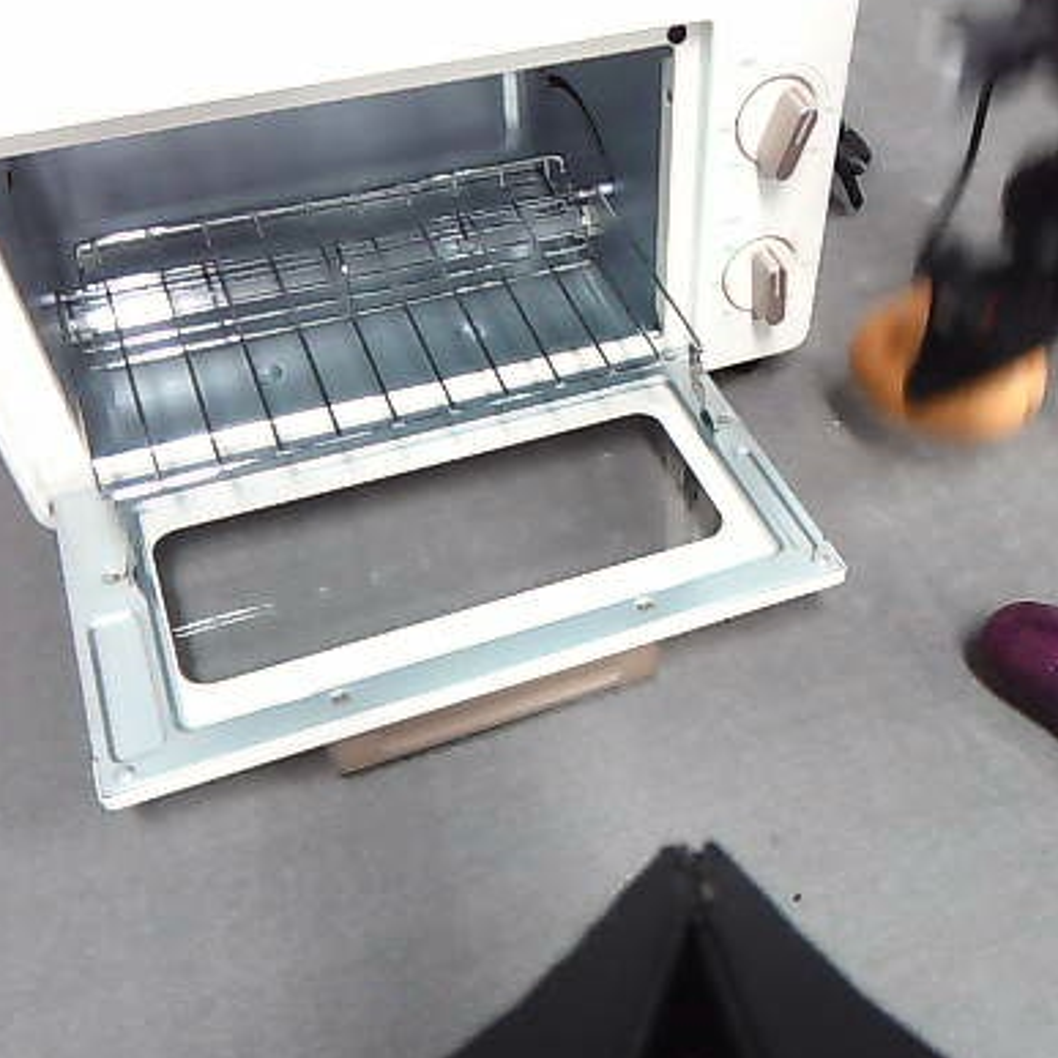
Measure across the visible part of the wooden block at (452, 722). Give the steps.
Actual size ~ 13.8 cm
Opposite edges: (334, 760), (657, 657)
Size in the image = sqrt((657 - 334)**2 + (760 - 657)**2) = 339 px
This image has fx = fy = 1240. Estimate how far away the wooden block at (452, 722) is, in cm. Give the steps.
Distance = focal length * actual size / size in the image = 1240 * 13.8 / 339 = 50.5 cm
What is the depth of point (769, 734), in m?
0.511
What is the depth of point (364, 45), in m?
0.426
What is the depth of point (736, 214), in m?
0.542
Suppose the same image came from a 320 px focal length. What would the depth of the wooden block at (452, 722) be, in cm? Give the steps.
Distance = focal length * actual size / size in the image = 320 * 13.8 / 339 = 13.0 cm
